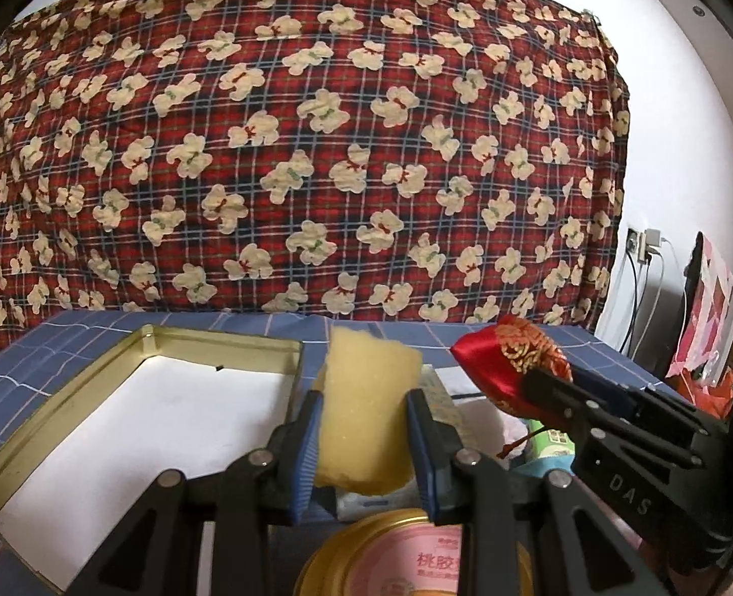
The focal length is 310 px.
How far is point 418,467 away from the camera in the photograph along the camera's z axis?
82 millimetres

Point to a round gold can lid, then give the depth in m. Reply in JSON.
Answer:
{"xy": [404, 572], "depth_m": 0.089}

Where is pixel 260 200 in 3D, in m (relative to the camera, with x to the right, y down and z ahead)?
(-0.156, -0.146, 0.423)

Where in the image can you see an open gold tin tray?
[75, 384]

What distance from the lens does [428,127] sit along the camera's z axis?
44.7cm

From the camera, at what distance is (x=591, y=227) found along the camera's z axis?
23.21 inches

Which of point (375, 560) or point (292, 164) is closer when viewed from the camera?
point (375, 560)

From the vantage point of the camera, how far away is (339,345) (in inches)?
5.00

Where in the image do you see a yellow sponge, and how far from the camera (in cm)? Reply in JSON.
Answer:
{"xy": [369, 405], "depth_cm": 11.0}

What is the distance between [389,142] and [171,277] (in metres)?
0.409

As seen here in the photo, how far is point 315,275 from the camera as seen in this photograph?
19.29 inches

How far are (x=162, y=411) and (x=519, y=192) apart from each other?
65.4 centimetres

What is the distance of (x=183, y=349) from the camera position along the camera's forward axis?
0.987 feet

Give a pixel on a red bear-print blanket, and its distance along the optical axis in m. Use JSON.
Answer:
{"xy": [298, 152], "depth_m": 0.410}

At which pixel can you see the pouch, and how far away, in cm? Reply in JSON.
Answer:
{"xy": [505, 359], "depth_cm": 15.6}

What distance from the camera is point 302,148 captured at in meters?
0.410

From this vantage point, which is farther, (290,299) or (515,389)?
(290,299)

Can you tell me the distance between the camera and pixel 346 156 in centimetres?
43.1

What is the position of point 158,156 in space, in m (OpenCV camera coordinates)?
(-0.315, -0.223, 0.356)

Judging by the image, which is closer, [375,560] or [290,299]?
[375,560]

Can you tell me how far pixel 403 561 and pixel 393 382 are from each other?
0.081 metres

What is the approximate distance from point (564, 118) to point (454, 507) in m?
0.748
